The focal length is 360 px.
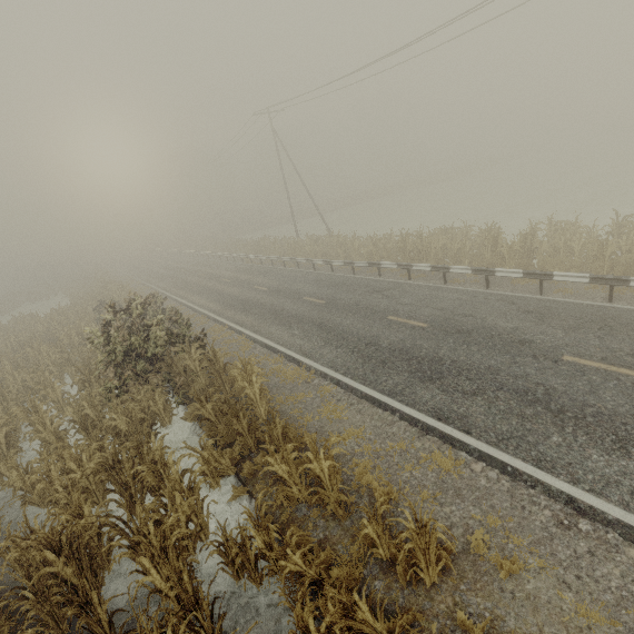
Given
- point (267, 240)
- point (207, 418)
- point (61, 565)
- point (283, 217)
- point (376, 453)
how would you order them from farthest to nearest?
point (283, 217), point (267, 240), point (207, 418), point (376, 453), point (61, 565)

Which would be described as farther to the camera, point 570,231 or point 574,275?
point 570,231

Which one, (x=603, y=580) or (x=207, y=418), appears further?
(x=207, y=418)

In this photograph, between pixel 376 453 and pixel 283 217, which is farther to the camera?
pixel 283 217

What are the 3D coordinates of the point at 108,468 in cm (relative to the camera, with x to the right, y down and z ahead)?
(-525, 381, 898)

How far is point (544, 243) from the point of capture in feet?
49.5

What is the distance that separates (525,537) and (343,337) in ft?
26.8

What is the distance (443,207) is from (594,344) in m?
33.8

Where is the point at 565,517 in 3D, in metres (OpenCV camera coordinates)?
(3.85, 3.10, 5.53)

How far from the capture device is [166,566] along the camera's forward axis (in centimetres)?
534

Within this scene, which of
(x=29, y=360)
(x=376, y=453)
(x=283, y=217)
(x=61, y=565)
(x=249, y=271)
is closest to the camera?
(x=61, y=565)

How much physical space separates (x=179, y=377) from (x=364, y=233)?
2844 centimetres

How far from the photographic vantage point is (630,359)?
807cm

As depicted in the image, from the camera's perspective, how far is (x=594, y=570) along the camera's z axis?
190 inches

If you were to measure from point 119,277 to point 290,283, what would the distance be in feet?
109

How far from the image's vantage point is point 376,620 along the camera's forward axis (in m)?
4.98

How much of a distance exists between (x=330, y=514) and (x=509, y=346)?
653 centimetres

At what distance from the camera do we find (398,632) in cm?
347

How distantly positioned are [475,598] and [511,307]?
9.24 m

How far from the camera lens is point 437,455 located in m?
7.05

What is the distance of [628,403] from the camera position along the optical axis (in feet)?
22.8

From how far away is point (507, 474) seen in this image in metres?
6.42

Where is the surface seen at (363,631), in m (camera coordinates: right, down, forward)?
(0.58, 3.96, 4.51)
